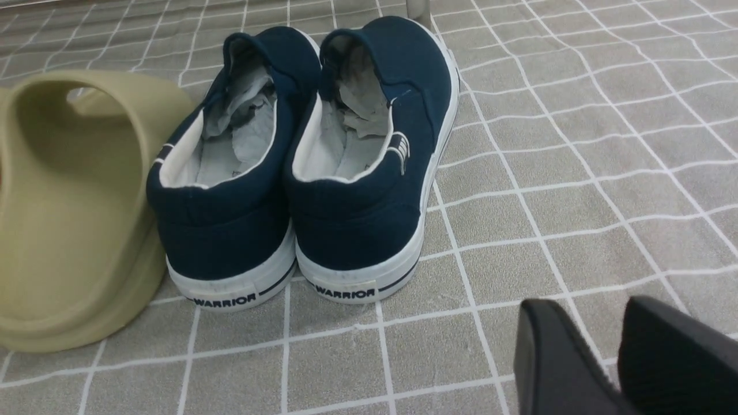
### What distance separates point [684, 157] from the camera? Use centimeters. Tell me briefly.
Looking through the camera, point [684, 157] is about 29.8 cm away.

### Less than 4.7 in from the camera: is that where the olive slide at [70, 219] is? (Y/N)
N.

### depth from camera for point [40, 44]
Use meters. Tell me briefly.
Point [40, 44] sits 0.504 m from the camera.

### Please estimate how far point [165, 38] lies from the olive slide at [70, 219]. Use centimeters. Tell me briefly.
Between point [165, 38] and the olive slide at [70, 219], the distance is 26.2 cm.

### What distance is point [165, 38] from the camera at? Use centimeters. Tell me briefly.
Point [165, 38] sits 48.9 cm from the camera.

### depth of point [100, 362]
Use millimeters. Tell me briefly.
The camera sees point [100, 362] at a depth of 237 mm.

